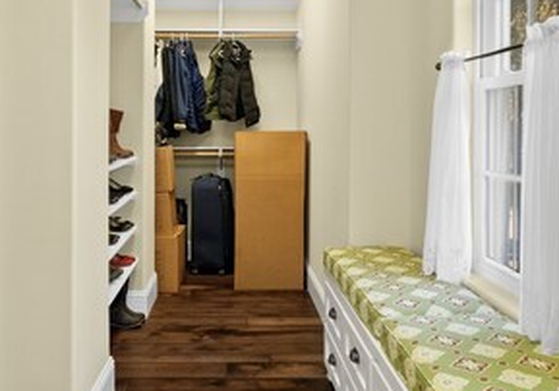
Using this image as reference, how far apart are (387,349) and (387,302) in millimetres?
267

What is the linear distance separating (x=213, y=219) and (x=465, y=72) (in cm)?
287

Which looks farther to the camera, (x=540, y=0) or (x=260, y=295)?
(x=260, y=295)

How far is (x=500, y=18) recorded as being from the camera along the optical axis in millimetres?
2247

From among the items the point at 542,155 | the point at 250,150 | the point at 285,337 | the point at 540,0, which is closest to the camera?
the point at 542,155

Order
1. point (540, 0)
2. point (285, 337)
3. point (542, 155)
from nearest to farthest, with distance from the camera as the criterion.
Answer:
point (542, 155), point (540, 0), point (285, 337)

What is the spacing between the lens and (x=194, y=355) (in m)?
3.20

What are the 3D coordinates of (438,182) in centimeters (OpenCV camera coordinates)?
(60, -5, 235)

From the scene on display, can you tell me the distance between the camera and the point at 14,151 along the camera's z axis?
81.1 inches

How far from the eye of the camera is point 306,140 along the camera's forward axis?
444 centimetres

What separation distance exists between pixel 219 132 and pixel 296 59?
91cm

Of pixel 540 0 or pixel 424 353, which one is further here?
pixel 540 0

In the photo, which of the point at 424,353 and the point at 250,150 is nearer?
the point at 424,353

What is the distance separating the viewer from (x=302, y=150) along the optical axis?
4.31m

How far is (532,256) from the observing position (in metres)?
1.64

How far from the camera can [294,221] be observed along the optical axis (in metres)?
4.41

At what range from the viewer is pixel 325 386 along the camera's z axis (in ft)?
9.37

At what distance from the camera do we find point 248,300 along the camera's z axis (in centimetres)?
419

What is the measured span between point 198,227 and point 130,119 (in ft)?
4.59

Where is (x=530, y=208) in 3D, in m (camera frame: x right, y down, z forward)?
(0.68, 0.03, 1.66)

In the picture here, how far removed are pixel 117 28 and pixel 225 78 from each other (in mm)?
1376

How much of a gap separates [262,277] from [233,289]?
23cm

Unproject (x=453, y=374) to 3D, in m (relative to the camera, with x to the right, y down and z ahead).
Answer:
(0.41, 0.41, 1.49)
